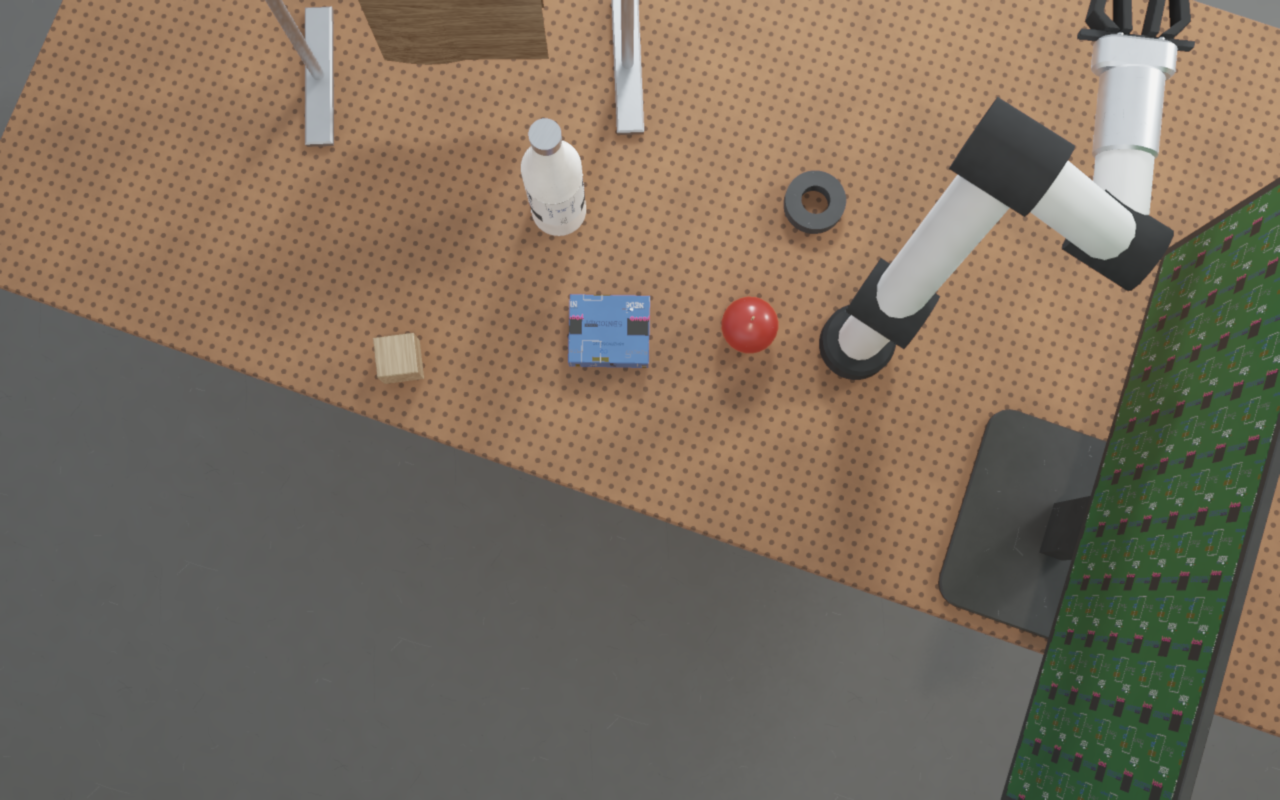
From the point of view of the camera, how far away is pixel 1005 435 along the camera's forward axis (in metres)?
1.338

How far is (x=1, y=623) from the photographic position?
2055 millimetres

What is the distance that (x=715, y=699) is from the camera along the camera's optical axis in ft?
6.715

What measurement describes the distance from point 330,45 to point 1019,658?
1431mm

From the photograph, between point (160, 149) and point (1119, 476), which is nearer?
point (1119, 476)

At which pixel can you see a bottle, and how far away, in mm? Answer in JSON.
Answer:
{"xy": [553, 180], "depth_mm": 1219}

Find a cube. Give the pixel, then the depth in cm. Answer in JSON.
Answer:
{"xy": [398, 358], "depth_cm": 131.3}

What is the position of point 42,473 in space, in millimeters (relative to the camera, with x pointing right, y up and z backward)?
(-996, -123, -2093)

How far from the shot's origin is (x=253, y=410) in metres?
2.112

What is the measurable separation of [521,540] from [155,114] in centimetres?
94.5

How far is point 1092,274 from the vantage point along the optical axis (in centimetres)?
137.6

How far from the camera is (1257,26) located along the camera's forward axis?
55.94 inches

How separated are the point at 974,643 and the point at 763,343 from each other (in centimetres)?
97.2

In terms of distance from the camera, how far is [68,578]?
2.067m

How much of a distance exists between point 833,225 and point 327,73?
22.98 inches

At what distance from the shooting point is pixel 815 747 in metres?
2.037

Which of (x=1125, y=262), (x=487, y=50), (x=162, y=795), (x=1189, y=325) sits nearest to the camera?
(x=1125, y=262)

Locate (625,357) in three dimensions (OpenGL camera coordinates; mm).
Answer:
(-15, 45, -1330)

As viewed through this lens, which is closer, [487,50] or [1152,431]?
[1152,431]
